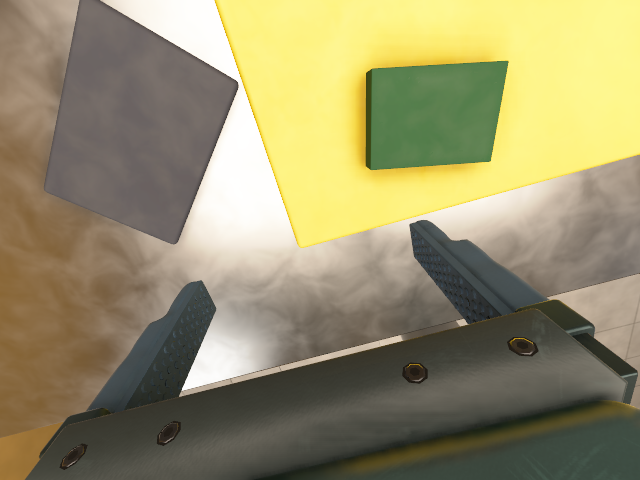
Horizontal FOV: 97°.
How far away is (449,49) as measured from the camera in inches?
12.00

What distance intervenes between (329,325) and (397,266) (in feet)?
0.48

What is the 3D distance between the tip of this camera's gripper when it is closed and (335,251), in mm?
258

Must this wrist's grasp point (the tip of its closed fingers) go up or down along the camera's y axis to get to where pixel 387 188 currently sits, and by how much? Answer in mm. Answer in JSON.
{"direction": "up", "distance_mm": 80}

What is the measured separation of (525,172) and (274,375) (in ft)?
1.39

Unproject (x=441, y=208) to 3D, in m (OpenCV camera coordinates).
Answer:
(0.161, -0.042, 0.378)

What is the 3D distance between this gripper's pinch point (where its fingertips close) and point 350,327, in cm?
34.3

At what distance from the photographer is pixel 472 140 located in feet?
1.04

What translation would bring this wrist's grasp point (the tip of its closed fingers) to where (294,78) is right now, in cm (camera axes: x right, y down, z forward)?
(-2.1, -18.8, 15.5)

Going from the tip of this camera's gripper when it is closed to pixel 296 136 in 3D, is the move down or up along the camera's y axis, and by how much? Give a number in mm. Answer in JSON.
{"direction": "up", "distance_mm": 135}

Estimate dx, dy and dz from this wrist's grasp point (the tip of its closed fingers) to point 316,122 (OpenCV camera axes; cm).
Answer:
(0.2, -14.9, 17.4)

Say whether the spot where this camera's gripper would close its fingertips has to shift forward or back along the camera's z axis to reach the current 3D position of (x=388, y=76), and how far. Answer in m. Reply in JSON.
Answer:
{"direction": "forward", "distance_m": 0.135}

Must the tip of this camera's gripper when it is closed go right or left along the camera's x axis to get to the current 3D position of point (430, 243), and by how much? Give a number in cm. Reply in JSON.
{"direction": "right", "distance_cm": 5.3}

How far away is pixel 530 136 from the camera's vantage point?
1.138ft

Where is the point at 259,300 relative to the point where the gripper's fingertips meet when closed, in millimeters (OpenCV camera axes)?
(-86, 77, 282)

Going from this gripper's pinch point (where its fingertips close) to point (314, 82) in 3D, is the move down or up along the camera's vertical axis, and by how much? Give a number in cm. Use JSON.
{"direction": "up", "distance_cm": 18.6}

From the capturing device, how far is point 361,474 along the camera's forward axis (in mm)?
42

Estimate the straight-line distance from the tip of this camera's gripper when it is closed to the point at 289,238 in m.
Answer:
0.25

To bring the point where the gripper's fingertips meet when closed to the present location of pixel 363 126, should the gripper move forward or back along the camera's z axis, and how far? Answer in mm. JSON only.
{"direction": "forward", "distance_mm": 178}

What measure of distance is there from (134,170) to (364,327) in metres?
0.39
